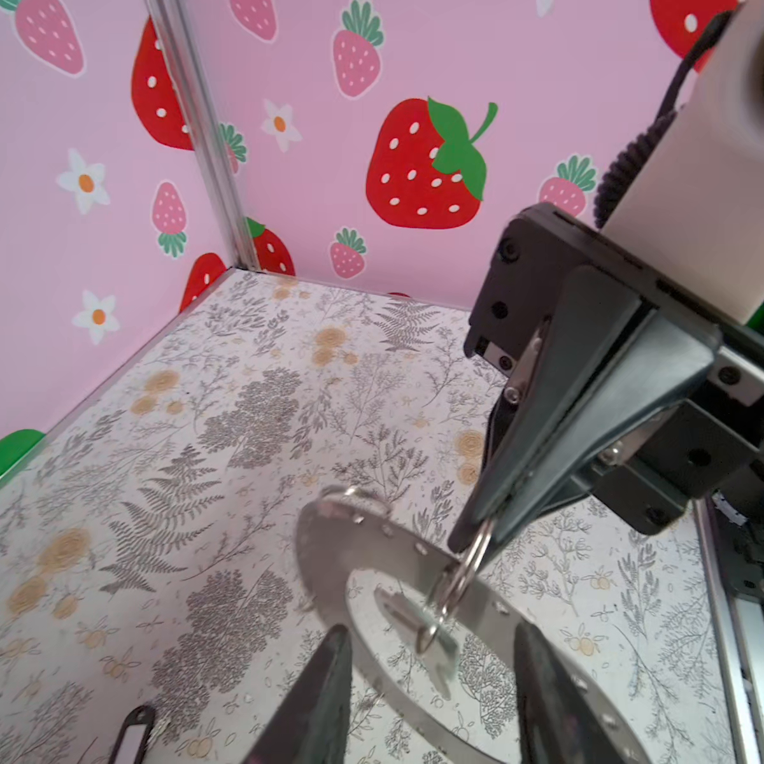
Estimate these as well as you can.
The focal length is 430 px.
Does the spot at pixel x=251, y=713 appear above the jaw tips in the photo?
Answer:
no
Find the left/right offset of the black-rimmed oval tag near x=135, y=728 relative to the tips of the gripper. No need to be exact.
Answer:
left by 22 centimeters
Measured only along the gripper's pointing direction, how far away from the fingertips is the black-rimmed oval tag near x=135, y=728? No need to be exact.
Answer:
12 centimeters
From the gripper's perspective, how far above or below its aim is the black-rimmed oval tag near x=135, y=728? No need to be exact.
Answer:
down by 25 centimeters
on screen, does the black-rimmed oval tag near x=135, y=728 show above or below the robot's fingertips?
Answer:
below
